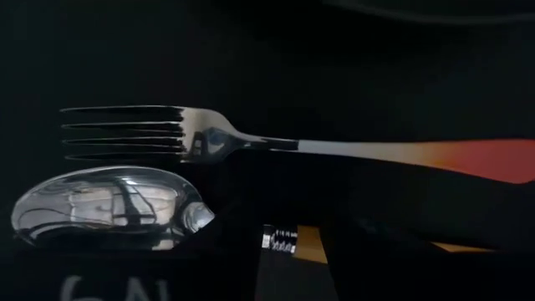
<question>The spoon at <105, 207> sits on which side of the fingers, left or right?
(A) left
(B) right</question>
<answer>A</answer>
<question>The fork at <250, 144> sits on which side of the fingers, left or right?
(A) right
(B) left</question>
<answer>B</answer>
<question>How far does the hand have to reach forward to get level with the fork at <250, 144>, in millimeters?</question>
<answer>5 mm</answer>
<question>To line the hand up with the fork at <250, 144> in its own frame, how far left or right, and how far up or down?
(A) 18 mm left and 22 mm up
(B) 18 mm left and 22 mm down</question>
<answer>A</answer>
